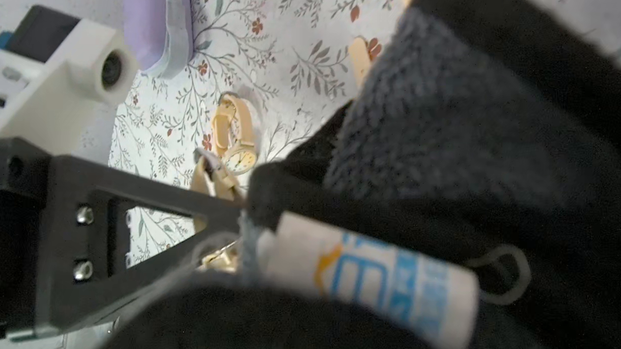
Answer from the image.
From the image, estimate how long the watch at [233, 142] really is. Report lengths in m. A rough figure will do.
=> 0.07 m.
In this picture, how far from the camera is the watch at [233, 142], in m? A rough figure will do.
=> 0.32 m.
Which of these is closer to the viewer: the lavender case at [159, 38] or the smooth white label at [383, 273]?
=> The smooth white label.
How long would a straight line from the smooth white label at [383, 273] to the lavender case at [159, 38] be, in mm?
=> 366 mm.
